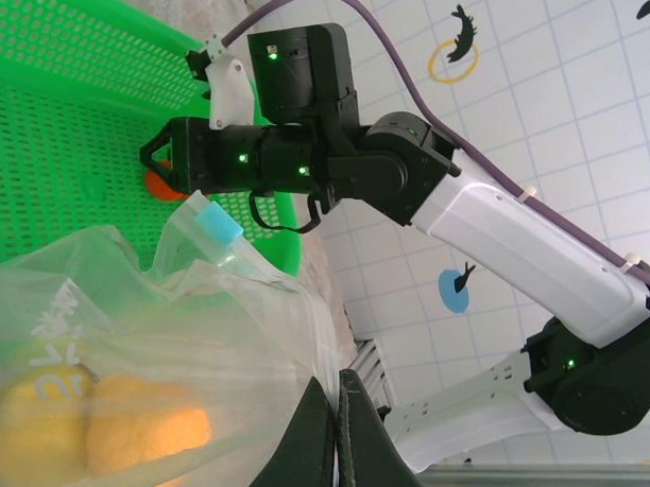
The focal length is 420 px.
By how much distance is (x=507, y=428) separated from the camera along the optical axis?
0.382 metres

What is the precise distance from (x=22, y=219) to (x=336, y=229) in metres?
0.562

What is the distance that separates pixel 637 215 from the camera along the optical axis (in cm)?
61.2

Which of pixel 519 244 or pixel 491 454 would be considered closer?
pixel 519 244

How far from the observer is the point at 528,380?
1.164 feet

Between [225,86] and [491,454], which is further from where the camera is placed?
[491,454]

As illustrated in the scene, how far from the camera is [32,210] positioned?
1.095ft

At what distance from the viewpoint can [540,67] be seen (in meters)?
0.630

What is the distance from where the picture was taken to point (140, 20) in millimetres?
359

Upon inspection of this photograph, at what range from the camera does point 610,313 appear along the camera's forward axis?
29.7 cm

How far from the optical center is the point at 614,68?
0.592 meters

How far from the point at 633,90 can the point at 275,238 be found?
0.550 m

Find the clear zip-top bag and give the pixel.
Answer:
(171, 320)

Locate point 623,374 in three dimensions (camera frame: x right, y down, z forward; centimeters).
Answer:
(21.7, 9.5, 29.6)

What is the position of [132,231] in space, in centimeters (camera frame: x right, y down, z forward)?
(-19.0, -1.1, 41.0)

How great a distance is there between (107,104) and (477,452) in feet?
2.729

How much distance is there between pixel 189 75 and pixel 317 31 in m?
0.224

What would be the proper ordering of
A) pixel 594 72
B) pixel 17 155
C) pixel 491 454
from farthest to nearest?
pixel 491 454 > pixel 594 72 > pixel 17 155
